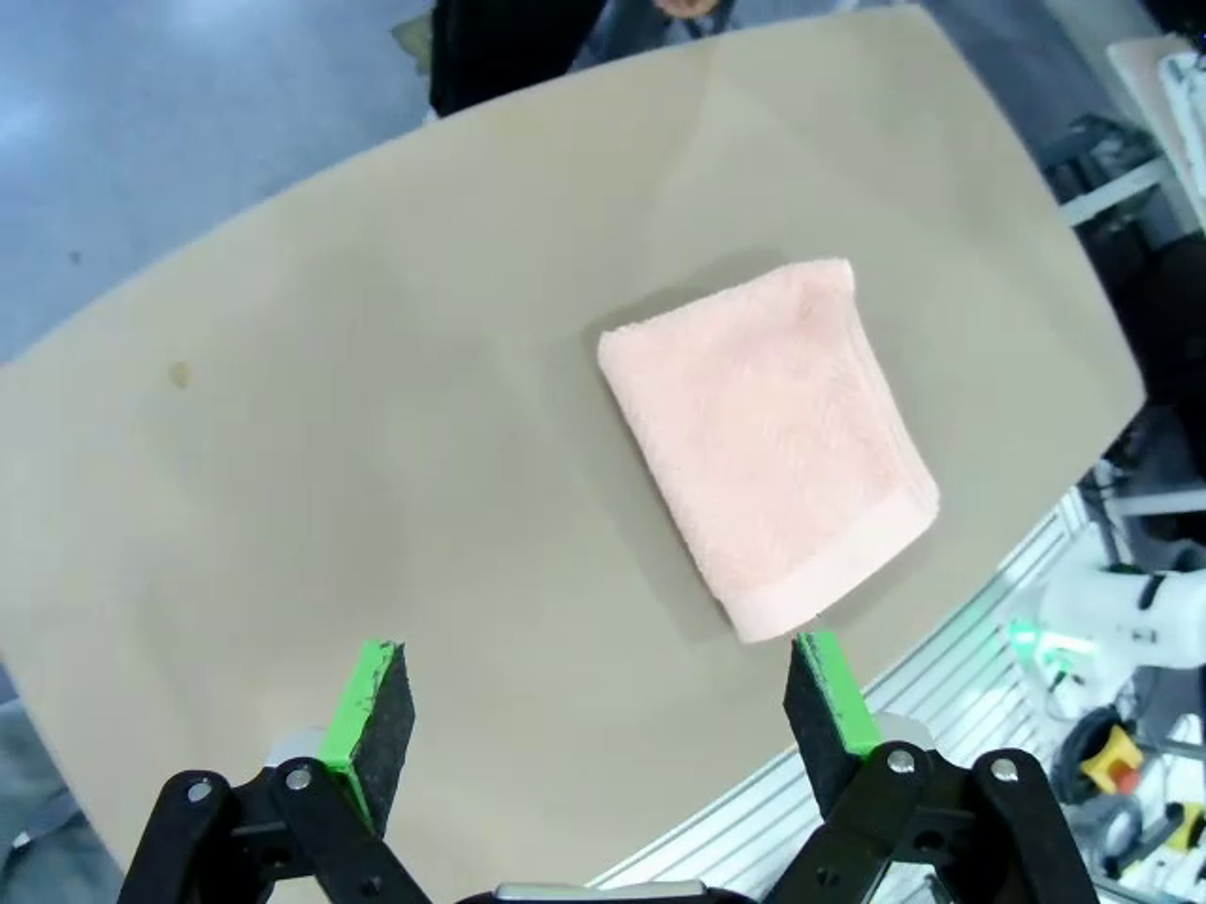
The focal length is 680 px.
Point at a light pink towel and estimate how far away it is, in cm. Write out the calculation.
Position in the image: (750, 390)
Endpoints: (716, 294), (836, 599)
Size in pixels = √((836 - 716)² + (599 - 294)²) = 328 px
Real size ≈ 23.9 cm
Distance from the camera = focal length × real size / size in pixels = 680 × 23.9 / 328 = 49.5 cm
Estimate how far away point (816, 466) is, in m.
0.491
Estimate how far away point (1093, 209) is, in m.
1.224
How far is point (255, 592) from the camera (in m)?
0.441
